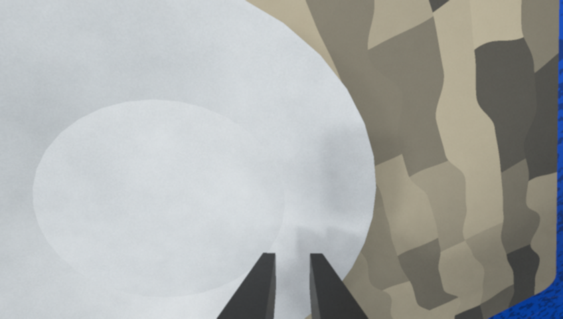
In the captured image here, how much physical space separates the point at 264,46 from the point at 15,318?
0.182m

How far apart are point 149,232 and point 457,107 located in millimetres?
183

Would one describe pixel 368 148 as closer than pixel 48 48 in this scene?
No

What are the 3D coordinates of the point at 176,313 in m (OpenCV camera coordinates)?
(-0.065, 0.096, 0.169)

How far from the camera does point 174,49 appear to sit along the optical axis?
0.104m

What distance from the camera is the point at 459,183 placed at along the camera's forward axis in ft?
0.583

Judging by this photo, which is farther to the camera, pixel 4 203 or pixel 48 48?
pixel 4 203

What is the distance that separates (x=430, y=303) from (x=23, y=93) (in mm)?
296

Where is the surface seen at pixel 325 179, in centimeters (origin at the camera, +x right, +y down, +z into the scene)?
(2.3, 1.0, 14.2)

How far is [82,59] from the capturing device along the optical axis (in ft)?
0.331

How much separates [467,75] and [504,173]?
8.2cm

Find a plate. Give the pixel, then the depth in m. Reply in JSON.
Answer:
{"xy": [169, 159], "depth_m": 0.131}

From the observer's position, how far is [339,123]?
0.408ft

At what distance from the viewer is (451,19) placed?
13.1 cm

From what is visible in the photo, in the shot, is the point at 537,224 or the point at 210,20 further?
the point at 537,224

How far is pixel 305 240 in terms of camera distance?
0.161m

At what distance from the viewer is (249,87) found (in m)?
0.117

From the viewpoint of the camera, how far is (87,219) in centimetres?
13.6
